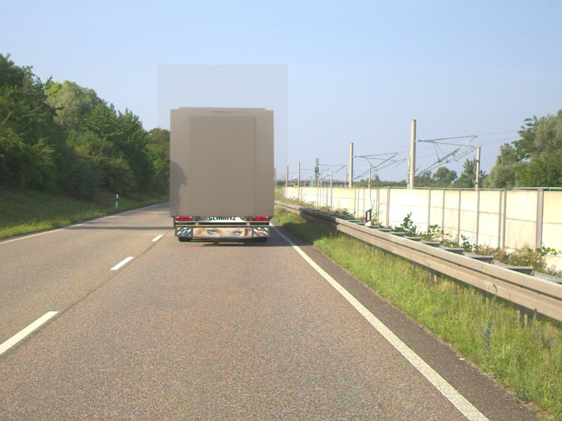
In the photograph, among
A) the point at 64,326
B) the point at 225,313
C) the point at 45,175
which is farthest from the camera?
the point at 45,175

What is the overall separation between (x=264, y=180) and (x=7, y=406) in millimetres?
22212

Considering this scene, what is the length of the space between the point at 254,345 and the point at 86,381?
8.91ft

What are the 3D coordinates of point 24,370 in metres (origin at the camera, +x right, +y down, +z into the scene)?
(-2.06, 1.28, 10.32)

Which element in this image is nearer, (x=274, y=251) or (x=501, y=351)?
(x=501, y=351)

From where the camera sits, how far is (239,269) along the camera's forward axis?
2265cm

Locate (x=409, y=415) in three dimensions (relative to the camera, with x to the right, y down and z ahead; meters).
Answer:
(0.86, 1.36, 8.63)

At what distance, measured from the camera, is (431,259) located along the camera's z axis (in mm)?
18288

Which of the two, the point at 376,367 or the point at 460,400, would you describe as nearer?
the point at 460,400

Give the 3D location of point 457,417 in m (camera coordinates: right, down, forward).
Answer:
(1.15, 1.34, 8.48)

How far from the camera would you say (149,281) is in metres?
19.8

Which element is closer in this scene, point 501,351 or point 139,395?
point 139,395

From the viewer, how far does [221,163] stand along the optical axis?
30868mm

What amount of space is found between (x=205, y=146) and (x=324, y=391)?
21.6 meters

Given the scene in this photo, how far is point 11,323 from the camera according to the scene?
13765mm

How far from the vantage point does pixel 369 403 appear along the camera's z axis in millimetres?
9007

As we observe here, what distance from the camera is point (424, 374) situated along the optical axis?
10.5 metres

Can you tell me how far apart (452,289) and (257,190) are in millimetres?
14261

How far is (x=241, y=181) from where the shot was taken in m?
30.9

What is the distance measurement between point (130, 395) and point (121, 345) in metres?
2.81

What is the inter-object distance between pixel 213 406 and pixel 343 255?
1701cm

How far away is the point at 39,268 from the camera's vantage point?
73.1ft

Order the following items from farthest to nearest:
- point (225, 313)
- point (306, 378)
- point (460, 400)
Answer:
point (225, 313), point (306, 378), point (460, 400)
